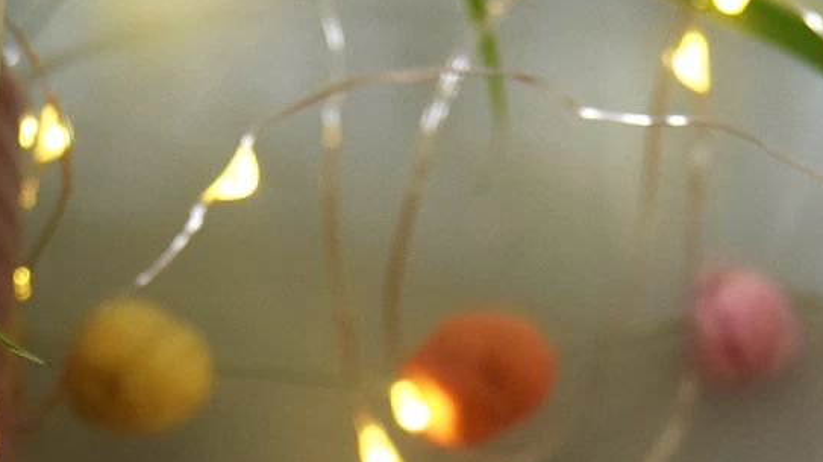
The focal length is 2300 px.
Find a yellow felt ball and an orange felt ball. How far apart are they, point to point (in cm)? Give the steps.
Yellow felt ball: at (137, 368), depth ~ 38.8 cm
Orange felt ball: at (482, 374), depth ~ 40.3 cm
Offset across the image ~ 5.9 cm
Depth offset = 40.3 - 38.8 = 1.5 cm
Total distance = sqrt(offset across the image**2 + depth offset**2) = sqrt(5.9**2 + 1.5**2) = 6.1 cm
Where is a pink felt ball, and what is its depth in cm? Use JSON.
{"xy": [741, 327], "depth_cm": 41.6}
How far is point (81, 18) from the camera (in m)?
0.41
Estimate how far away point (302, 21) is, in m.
0.42
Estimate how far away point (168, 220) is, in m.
0.41
